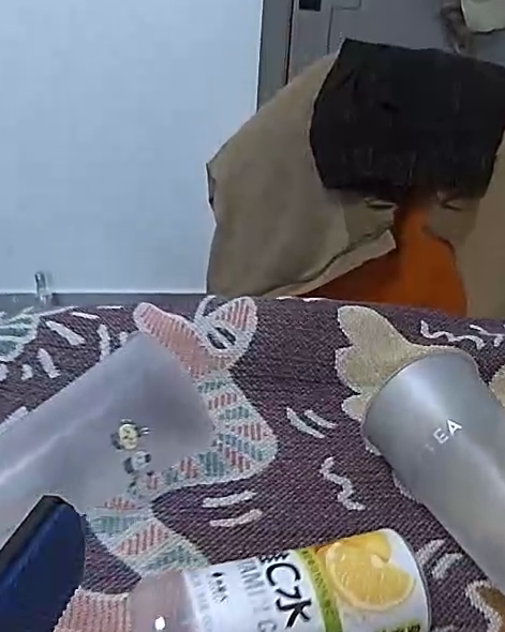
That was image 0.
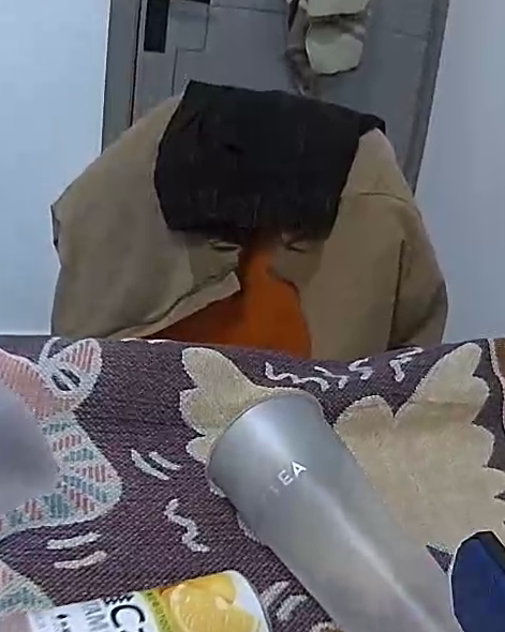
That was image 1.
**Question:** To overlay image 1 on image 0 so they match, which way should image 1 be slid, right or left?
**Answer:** right

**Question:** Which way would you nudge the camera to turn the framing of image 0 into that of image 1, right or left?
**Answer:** right

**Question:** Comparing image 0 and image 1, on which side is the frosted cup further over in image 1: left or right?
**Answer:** left

